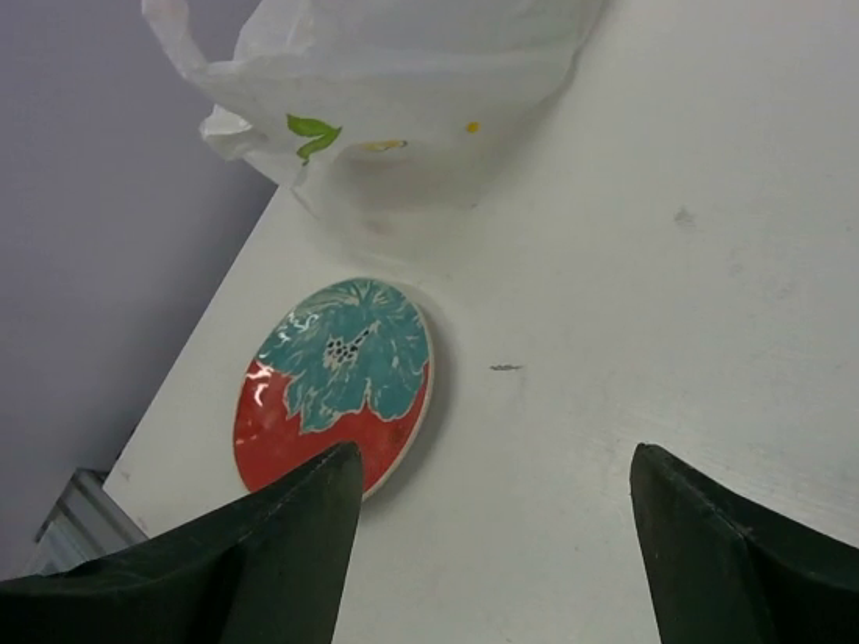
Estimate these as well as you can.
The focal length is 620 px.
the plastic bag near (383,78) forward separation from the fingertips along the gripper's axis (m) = 0.355
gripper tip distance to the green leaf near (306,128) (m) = 0.369
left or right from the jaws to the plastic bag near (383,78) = left
